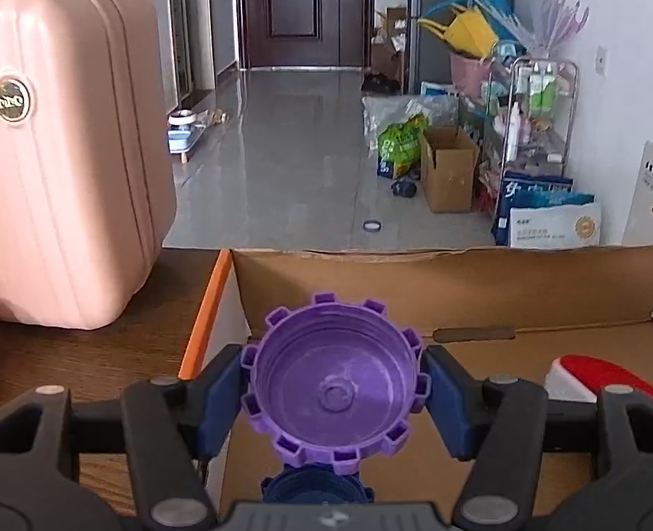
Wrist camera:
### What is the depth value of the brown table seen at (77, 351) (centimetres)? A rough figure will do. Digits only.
34

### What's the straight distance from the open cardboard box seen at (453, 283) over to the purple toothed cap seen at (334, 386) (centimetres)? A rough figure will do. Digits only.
20

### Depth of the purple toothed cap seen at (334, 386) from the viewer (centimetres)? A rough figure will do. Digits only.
15

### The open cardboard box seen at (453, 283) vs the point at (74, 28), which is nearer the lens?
point at (74, 28)

